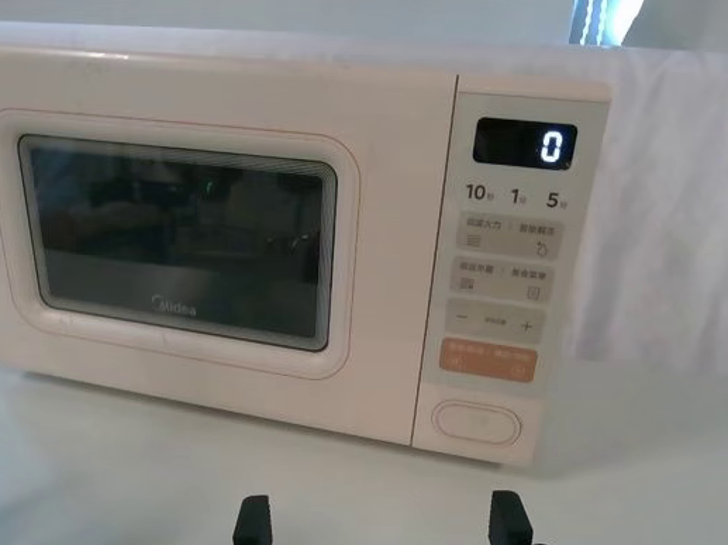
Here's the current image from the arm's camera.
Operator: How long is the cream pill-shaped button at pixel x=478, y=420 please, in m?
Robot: 0.059 m
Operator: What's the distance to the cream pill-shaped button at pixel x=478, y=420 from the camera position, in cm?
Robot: 36.8 cm
